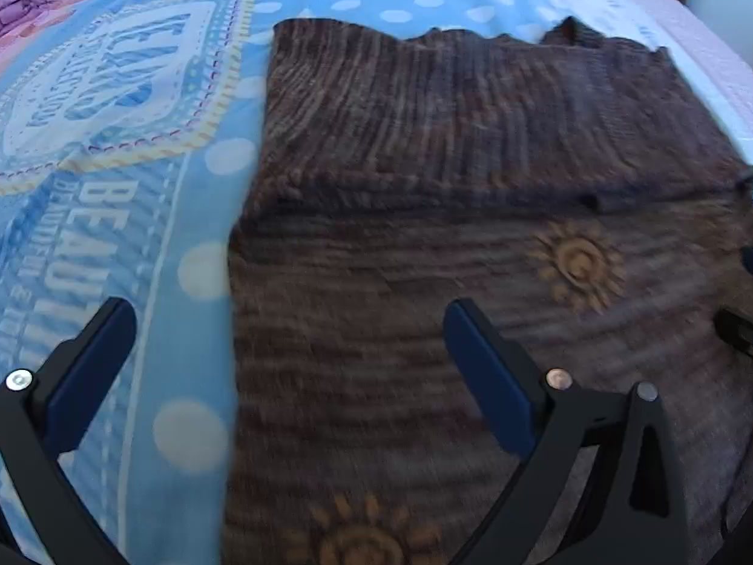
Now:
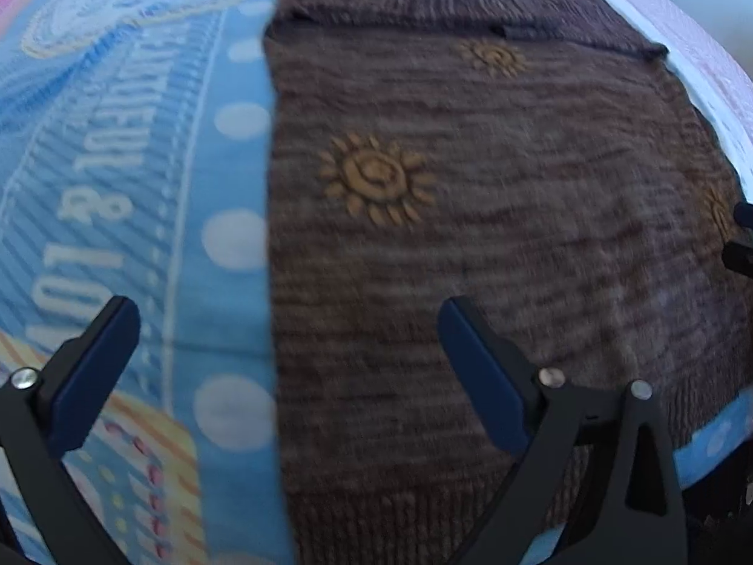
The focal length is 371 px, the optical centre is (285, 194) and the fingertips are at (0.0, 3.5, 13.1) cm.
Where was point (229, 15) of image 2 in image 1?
[189, 171]
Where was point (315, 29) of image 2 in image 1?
[312, 222]
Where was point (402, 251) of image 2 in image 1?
out of view
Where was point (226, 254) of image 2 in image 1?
out of view
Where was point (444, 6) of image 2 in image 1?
[514, 153]
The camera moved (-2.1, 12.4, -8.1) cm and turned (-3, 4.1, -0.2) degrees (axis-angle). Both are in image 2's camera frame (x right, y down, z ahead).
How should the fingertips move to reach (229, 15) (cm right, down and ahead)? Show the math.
In image 1: (189, 171)
Lens distortion: too large to triangulate
Estimated depth: about 27.9 cm
Right of the camera: about -4.7 cm
Down from the camera: about -14.8 cm
From the fingertips = (right, down, depth) - fingertips = (-4.7, -14.8, 27.9) - (0.0, 3.5, 13.1) = (-4.7, -18.3, 14.8) cm
Between the fingers? no
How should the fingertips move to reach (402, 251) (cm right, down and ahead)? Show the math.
In image 1: out of view, so can't triangulate
Estimated depth: about 14.2 cm
Right of the camera: about 4.7 cm
Down from the camera: about 2.3 cm
From the fingertips = (right, down, depth) - fingertips = (4.7, 2.3, 14.2) - (0.0, 3.5, 13.1) = (4.7, -1.2, 1.1) cm
Between the fingers? maybe
